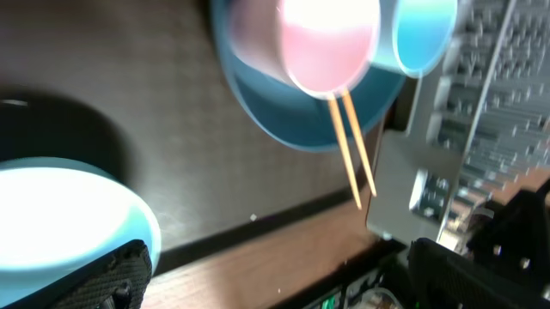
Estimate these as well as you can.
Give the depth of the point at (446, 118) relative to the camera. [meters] 0.308 meters.
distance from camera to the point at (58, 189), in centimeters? 17.1 centimeters.
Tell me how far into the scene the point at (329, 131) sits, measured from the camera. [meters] 0.258 meters.
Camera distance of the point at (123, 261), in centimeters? 8.5 centimeters.
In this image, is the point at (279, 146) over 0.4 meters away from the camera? No.
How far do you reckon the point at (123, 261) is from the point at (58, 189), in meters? 0.124 meters.
